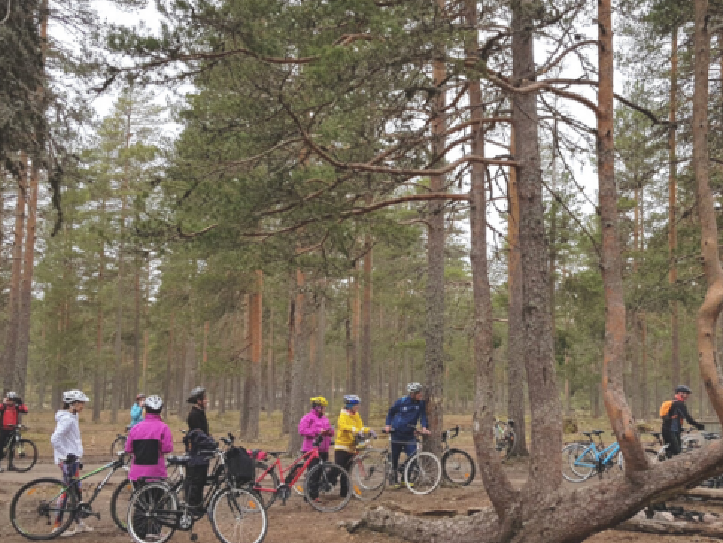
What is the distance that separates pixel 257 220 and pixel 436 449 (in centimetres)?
808

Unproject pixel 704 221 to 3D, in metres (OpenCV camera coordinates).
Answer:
(3.64, -0.53, 7.26)

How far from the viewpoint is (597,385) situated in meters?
36.3

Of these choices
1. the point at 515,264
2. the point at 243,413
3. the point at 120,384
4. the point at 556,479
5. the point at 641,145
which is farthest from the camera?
the point at 120,384

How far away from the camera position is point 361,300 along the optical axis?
98.7ft

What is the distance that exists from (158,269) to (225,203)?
91.6 feet

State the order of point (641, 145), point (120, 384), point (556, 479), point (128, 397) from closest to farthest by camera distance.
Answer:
1. point (556, 479)
2. point (641, 145)
3. point (120, 384)
4. point (128, 397)

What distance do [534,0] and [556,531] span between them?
589cm

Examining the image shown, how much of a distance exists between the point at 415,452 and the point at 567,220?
18.7ft

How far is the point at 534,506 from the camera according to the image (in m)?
7.37

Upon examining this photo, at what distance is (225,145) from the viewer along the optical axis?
870 centimetres

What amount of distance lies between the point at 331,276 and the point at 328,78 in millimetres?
5395

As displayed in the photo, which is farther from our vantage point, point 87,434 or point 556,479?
point 87,434

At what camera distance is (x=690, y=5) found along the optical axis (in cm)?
998

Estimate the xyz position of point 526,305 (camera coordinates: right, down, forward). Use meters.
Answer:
(1.83, 0.37, 7.79)

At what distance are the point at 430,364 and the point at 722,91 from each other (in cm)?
834

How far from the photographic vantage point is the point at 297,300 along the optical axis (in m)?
21.2

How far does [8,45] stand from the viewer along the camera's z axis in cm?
598

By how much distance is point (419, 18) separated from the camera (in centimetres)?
739

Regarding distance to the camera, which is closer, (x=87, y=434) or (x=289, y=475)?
(x=289, y=475)

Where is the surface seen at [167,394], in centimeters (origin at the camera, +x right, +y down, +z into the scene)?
(-994, 643, 3945)

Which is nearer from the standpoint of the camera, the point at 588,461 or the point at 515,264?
the point at 588,461

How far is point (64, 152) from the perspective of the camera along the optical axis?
6.58 metres
